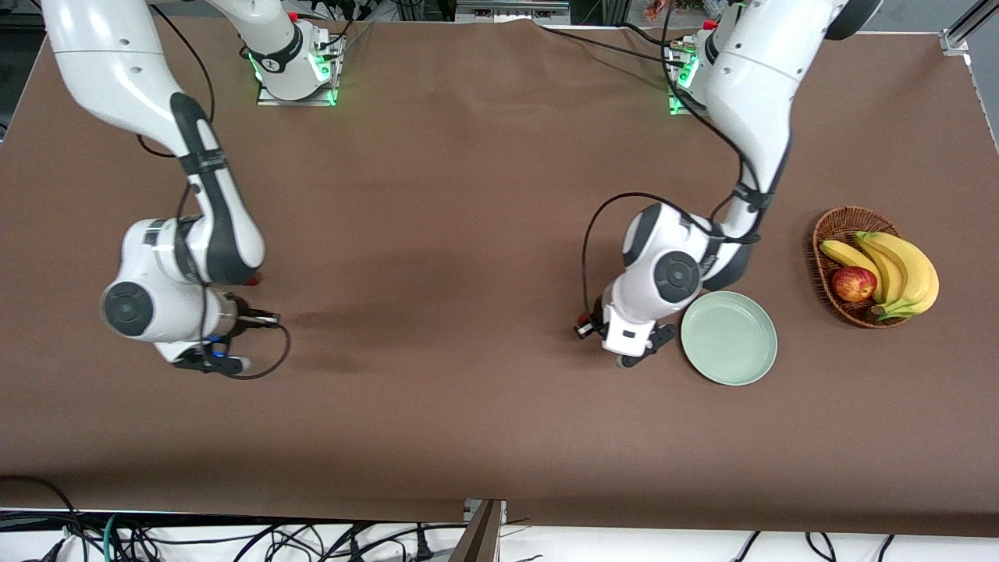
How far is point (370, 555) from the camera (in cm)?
94.1
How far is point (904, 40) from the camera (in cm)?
132.2
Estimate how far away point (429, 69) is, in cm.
127.6
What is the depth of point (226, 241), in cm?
68.6
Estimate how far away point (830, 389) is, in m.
1.036
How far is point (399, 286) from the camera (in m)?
1.106
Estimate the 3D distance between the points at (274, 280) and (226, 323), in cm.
32.1
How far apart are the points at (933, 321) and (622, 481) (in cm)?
75.5
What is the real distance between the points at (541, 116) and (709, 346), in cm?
65.5
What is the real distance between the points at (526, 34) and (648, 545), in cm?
118.8
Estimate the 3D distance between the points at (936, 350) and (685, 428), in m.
0.563
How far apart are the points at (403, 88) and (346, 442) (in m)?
0.844
